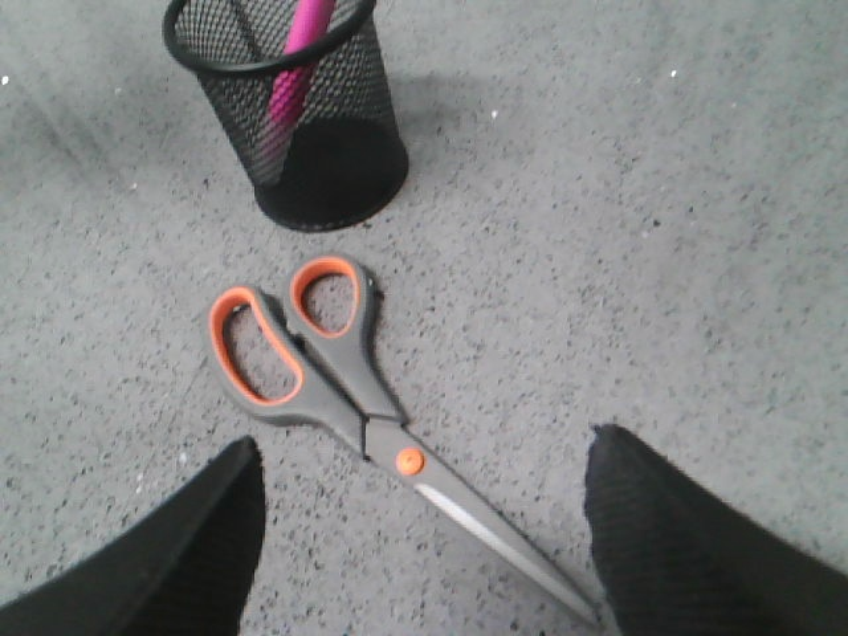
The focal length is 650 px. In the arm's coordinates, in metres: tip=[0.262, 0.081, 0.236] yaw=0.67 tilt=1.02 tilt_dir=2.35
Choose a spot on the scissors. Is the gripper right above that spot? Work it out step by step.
Scissors: at (350, 406)
Spot straight below the gripper: (504, 624)
Gap right in the image: about -0.051 m
Gap up in the image: about 0.079 m
Image right, in the arm's axes = (cos(yaw), sin(yaw)) = (cos(0.67), sin(0.67)) = (0.784, 0.621)
Image up, in the arm's axes = (-sin(yaw), cos(yaw)) = (-0.621, 0.784)
Move = gap right * image right + gap up * image up = -0.051 * (0.784, 0.621) + 0.079 * (-0.621, 0.784) = (-0.089, 0.030) m
Goal = tip + move = (0.262, 0.081) + (-0.089, 0.030) = (0.173, 0.111) m
Length of the move = sqrt((-0.089)^2 + 0.030^2) = 0.094 m
Lined up (within 0.02 m)? 0.094 >= 0.02, so no
